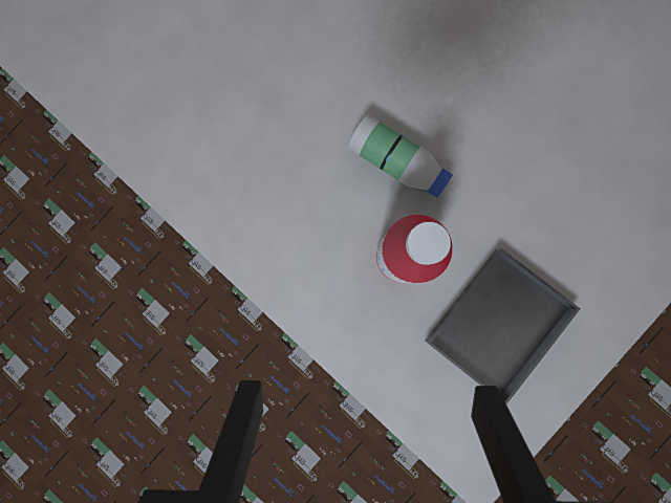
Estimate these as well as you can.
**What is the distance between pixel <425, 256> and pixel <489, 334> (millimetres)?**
215

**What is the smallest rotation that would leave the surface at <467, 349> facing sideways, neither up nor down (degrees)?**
90

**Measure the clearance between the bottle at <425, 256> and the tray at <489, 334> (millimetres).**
48

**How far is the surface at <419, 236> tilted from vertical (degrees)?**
90

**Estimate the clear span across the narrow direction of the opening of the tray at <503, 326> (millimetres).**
97

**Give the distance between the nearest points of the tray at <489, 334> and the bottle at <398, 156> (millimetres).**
87

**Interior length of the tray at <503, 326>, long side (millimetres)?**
123

